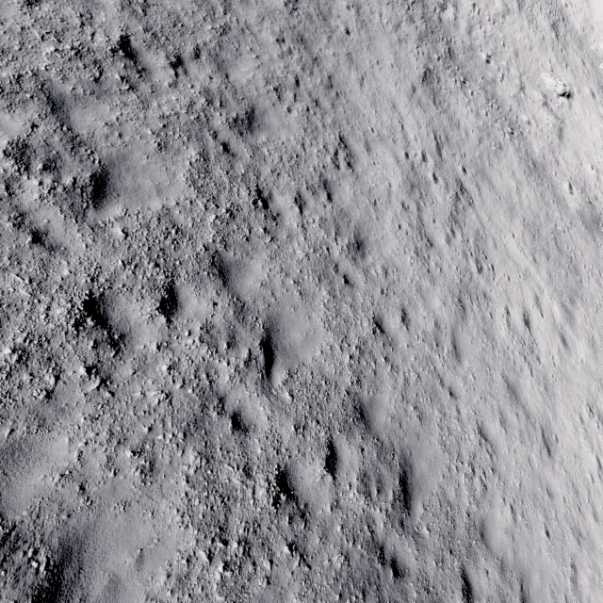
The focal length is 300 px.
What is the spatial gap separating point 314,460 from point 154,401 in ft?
9.75

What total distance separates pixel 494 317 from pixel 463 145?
801 cm

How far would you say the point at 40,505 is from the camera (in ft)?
11.8

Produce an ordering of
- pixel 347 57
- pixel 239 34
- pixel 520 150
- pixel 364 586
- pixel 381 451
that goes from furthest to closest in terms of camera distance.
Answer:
pixel 520 150 → pixel 347 57 → pixel 239 34 → pixel 381 451 → pixel 364 586

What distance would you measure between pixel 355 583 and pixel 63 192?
26.6ft

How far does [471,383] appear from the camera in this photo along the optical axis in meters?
8.42

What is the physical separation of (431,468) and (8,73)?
11081mm

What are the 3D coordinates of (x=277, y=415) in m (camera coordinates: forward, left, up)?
(5.45, 0.43, -2.05)

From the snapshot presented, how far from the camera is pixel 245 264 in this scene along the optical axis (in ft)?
20.1

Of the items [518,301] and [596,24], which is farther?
[596,24]

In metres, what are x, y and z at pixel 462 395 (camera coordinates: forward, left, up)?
(8.10, -4.32, -2.52)

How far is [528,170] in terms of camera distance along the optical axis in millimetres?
14703

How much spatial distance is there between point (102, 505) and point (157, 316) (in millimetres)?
2625

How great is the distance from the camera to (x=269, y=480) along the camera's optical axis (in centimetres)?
500

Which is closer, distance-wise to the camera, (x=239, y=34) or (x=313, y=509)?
(x=313, y=509)

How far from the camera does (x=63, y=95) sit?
5.39m

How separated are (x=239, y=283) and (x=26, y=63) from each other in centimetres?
525

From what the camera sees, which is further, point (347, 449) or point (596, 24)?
point (596, 24)

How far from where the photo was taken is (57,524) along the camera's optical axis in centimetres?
360

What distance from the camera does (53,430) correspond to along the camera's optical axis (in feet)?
12.7

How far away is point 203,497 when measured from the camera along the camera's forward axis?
175 inches

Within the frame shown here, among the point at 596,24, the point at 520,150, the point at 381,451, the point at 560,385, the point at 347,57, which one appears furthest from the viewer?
the point at 596,24

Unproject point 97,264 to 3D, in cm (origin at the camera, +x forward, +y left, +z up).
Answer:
(478, 323, 59)
